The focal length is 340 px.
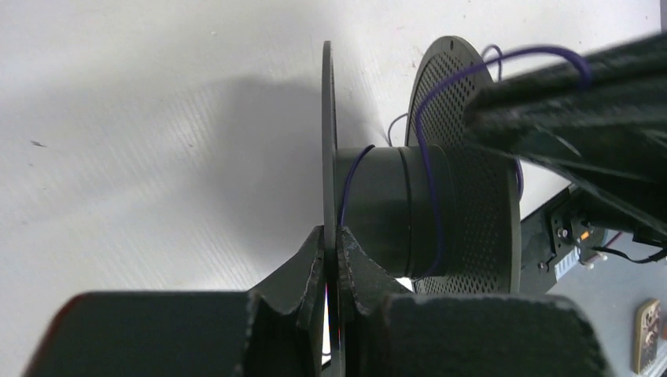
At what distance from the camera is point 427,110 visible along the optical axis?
0.675ft

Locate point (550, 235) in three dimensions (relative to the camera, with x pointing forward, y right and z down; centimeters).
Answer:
(47.5, 29.7, 6.0)

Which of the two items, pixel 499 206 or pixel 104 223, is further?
pixel 104 223

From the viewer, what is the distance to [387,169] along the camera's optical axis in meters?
0.193

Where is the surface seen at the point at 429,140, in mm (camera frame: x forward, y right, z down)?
(206, 55, -31)

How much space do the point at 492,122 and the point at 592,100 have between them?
21mm

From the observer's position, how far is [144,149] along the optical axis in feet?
0.777

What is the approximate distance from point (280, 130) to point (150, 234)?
4.91 inches

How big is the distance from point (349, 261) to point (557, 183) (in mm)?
472

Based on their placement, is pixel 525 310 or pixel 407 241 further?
pixel 407 241

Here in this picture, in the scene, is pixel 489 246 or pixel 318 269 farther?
pixel 489 246

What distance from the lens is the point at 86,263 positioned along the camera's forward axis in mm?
230

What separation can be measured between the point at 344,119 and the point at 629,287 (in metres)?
0.641

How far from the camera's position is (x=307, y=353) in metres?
0.056

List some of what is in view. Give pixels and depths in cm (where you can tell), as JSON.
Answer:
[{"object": "disc", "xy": [331, 236], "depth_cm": 11.9}, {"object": "thin dark purple wire", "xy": [429, 181]}]

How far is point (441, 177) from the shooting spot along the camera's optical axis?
0.597ft

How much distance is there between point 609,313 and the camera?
1.916 feet

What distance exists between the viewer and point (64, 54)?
210 millimetres
